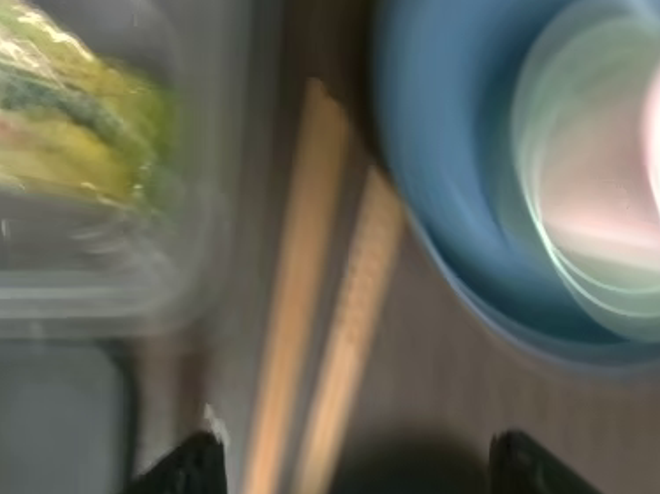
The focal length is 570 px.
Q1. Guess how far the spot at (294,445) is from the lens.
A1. Around 232 mm

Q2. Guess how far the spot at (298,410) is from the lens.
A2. Around 232 mm

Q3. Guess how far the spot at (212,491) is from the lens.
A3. Around 89 mm

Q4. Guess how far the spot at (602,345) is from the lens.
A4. Around 214 mm

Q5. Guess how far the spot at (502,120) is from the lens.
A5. Around 251 mm

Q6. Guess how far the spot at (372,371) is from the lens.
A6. Around 241 mm

